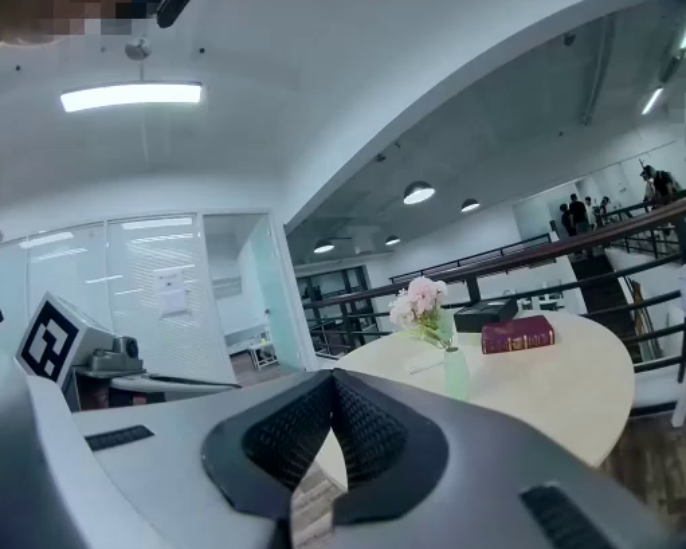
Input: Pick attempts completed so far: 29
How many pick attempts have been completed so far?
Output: 29 pick attempts
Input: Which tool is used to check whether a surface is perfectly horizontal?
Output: A spirit level
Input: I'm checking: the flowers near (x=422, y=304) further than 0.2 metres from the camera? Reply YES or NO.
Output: YES
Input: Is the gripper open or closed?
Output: The gripper looks closed, with its finger tips meeting.
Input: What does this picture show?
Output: A gripper's view of an indoor space with a round table holding pink flowers in a vase, a dark red book and a black box, with railings and a few people in the background.
